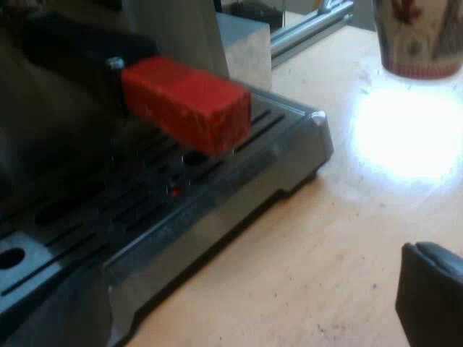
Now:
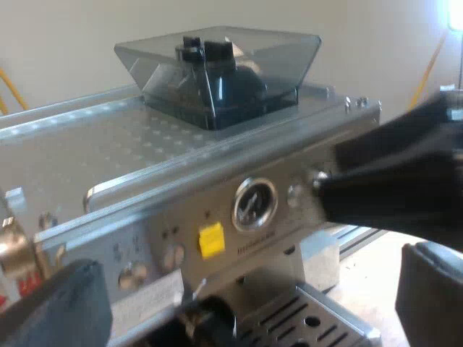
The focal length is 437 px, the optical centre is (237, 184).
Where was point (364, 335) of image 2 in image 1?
[306, 114]
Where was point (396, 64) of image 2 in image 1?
out of view
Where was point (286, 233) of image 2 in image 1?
out of view
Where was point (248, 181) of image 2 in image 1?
out of view
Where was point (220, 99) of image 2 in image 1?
out of view
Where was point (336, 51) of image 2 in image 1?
out of view
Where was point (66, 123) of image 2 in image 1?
out of view
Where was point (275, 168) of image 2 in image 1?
out of view
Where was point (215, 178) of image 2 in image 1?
out of view
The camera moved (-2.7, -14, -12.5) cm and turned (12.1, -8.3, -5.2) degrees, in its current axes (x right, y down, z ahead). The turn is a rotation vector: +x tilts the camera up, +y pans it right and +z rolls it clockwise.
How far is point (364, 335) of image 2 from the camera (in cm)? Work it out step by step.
In image 1: (306, 114)
Lens distortion: small
Corrected for the turn = (306, 114) rotated by (-12.1, 8.3, 5.2) degrees = (374, 216)
Disparity in y = 216 - 335 = -119 px
Pixels from centre = 216 - 184 = 32 px
Depth = (focal length * move down - pixels from centre * move ahead) / disparity = (437 * (-14) - 32 * (-12.5)) / (-119) = (-6118 - (-400)) / (-119) = -5718 / (-119) = 48.1 cm
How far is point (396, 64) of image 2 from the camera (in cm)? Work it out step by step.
In image 1: out of view, so can't triangulate
Depth ~ 99.0 cm
